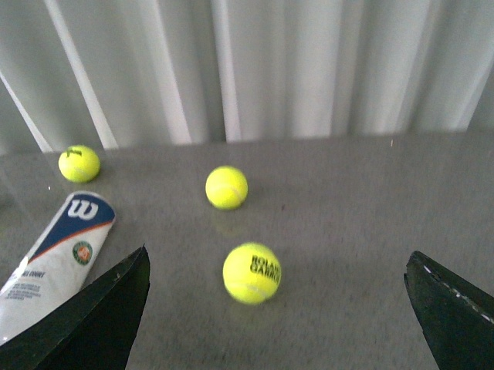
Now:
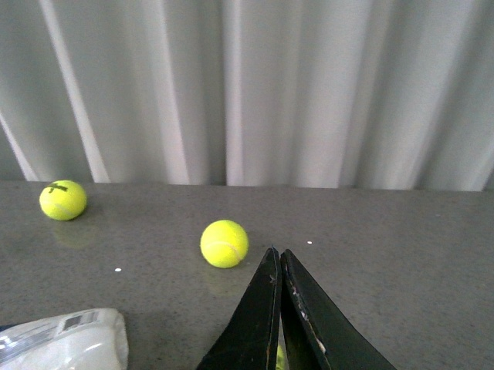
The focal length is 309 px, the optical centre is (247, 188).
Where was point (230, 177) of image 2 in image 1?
[229, 134]
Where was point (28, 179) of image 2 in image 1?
[43, 150]
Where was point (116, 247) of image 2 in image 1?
[132, 201]
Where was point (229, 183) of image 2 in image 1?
[228, 140]
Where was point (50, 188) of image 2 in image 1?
[66, 153]
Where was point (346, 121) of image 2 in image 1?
[334, 69]
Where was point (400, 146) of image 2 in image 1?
[387, 91]
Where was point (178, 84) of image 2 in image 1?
[172, 46]
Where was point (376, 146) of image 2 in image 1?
[364, 92]
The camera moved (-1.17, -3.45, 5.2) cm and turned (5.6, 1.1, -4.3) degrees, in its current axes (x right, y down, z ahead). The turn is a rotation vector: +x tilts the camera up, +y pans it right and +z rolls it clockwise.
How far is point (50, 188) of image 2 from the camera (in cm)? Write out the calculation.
Match in image 1: (66, 153)
Lens distortion: small
Without the rotation = (66, 153) rotated by (-5.6, -1.1, 4.3) degrees = (62, 169)
Parallax in y = 169 − 188 = -19 px
Pixels from centre = 169 − 188 = -19 px
Depth = (focal length × move down − pixels from centre × move ahead) / parallax = (309 × (-3.45) − (-19) × 5.2) / (-19) = (-1066.05 − (-98.8)) / (-19) = -967.25 / (-19) = 50.9 cm
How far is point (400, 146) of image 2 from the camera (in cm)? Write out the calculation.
Match in image 1: (387, 91)
Lens distortion: small
Without the rotation = (387, 91) rotated by (-5.6, -1.1, 4.3) degrees = (382, 134)
Parallax in x = 382 − 400 = -18 px
Pixels from centre = 382 − 247 = 135 px
Depth = (focal length × move right − pixels from centre × move ahead) / parallax = (309 × (-1.17) − 135 × 5.2) / (-18) = (-361.53 − 702) / (-18) = -1063.53 / (-18) = 59.1 cm
